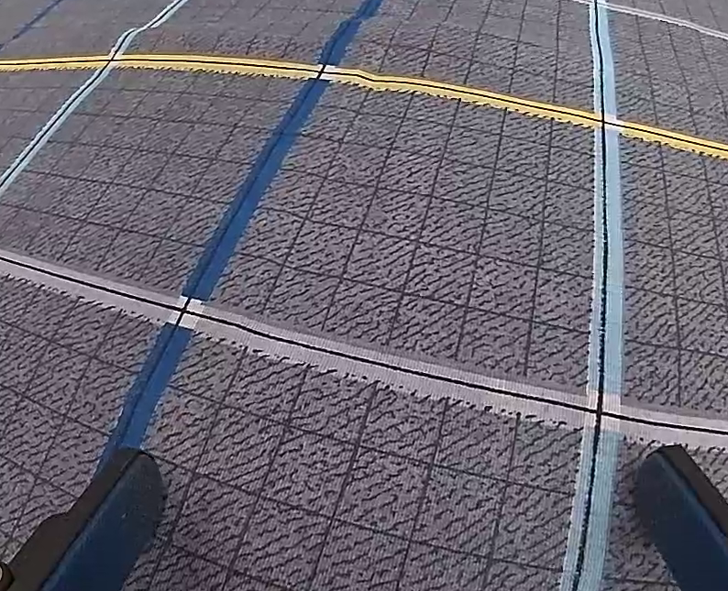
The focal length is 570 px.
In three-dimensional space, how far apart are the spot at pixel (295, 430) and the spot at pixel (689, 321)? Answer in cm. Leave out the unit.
10.3
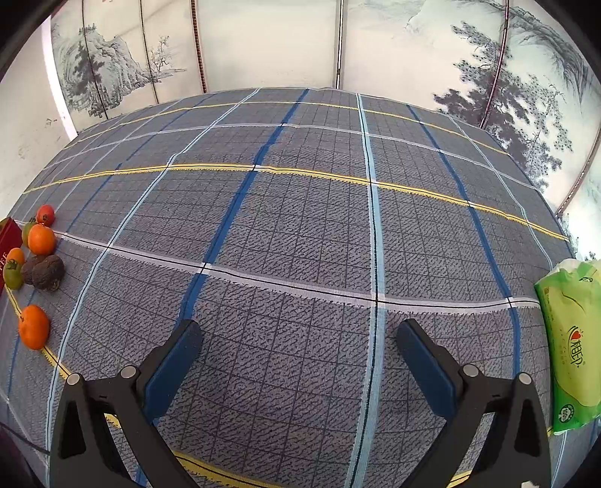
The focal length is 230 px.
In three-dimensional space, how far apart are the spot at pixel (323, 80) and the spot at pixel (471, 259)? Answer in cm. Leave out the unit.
75.4
